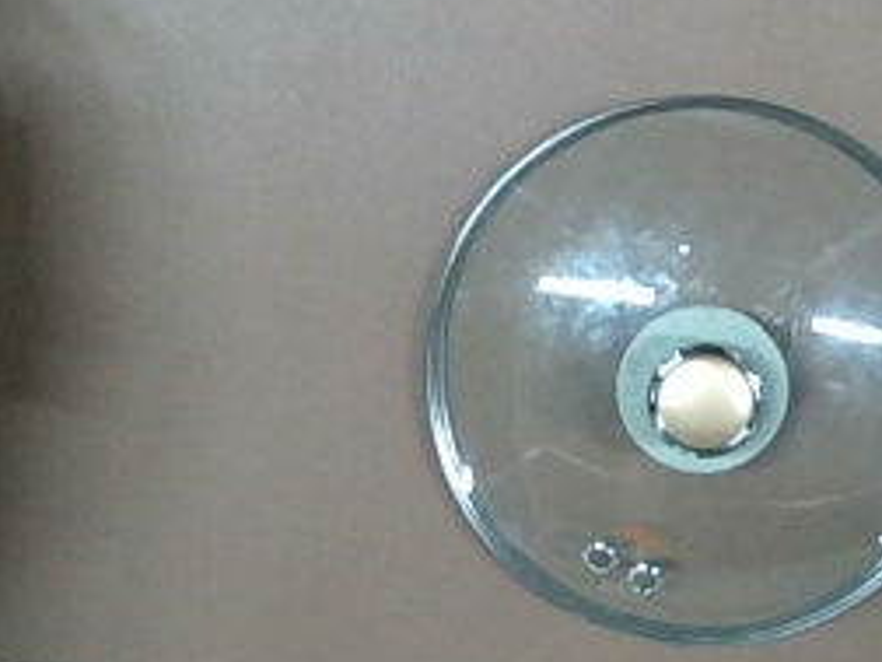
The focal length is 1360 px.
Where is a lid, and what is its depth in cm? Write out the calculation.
Pixel: (705, 331)
Endpoints: (708, 99), (708, 639)
Apparent size = 639 - 99 = 540 px
True size ≈ 23.8 cm
Depth = focal length * true size / apparent size = 1360 * 23.8 / 540 = 59.9 cm
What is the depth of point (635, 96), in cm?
58.9
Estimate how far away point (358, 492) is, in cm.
60.9
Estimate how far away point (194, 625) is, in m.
0.62
